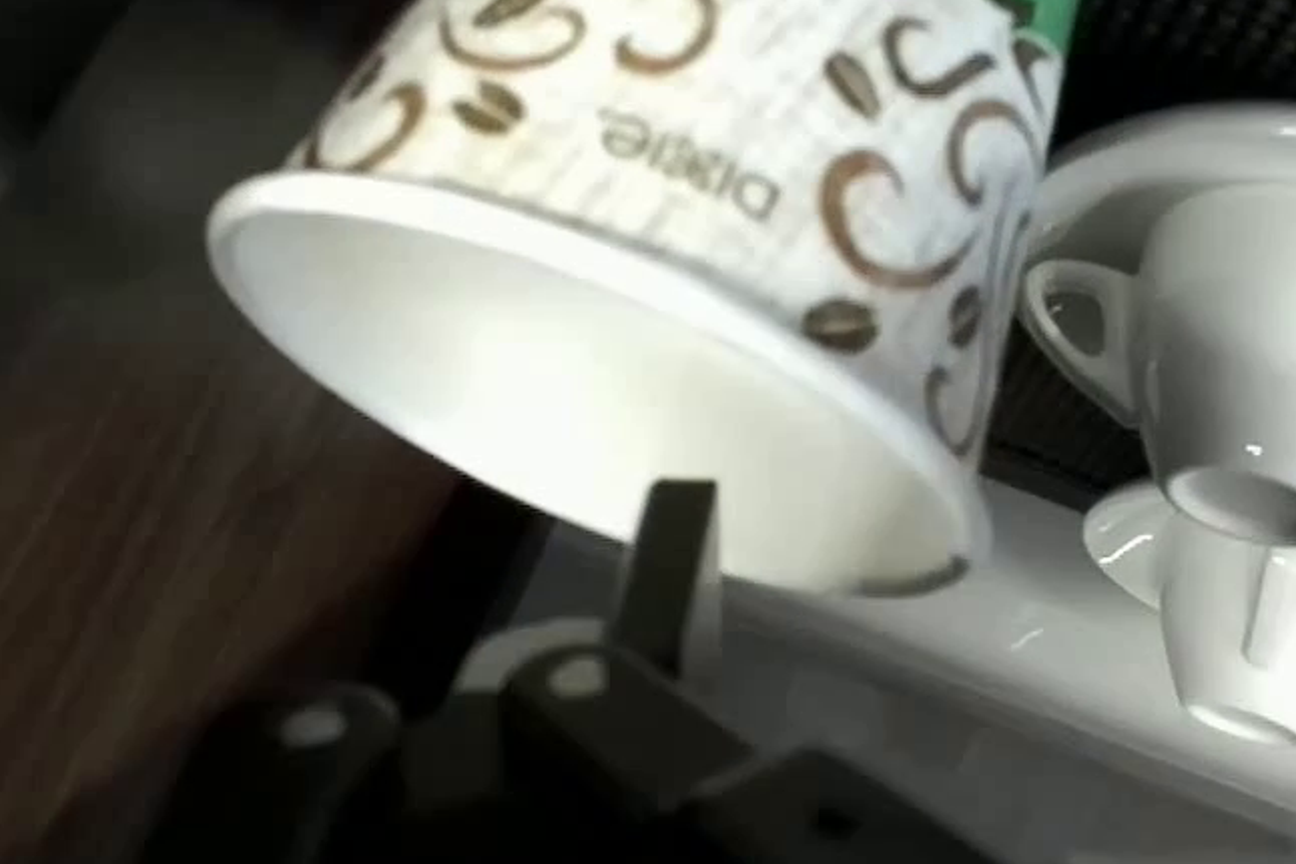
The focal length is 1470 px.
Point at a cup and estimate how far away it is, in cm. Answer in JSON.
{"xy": [717, 19], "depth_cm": 14.2}
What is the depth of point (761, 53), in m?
0.141
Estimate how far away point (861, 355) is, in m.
0.137
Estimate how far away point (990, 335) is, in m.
0.157
